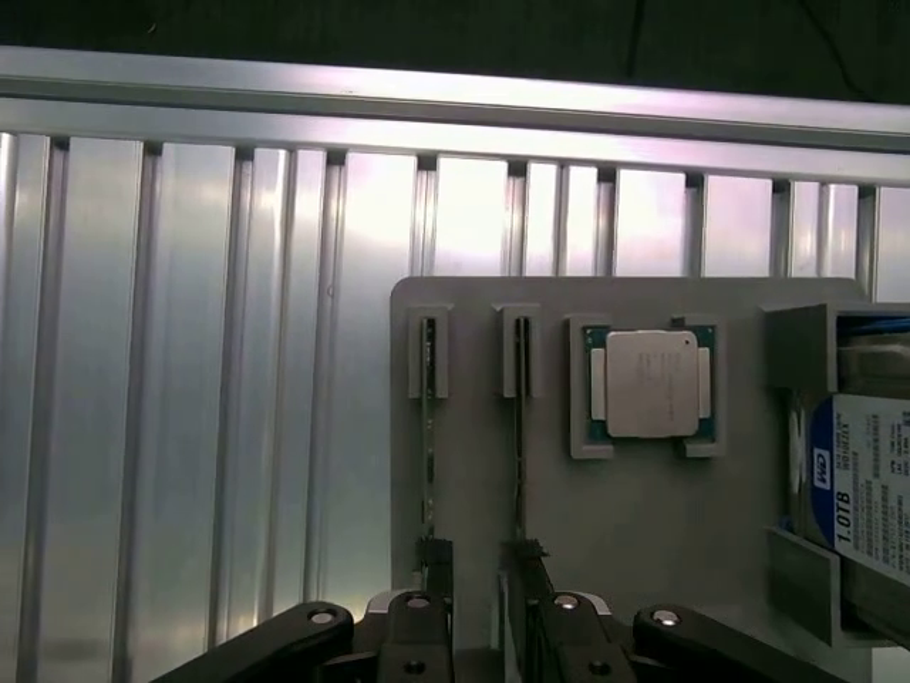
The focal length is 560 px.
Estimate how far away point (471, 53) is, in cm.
110.1
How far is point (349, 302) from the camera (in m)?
0.242
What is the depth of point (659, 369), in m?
0.224
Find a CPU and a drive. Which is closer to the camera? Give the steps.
CPU: at (651, 383), depth: about 22.4 cm
Drive: at (869, 491), depth: about 19.0 cm
Comparison: 19.0 < 22.4
Closer to the camera: drive
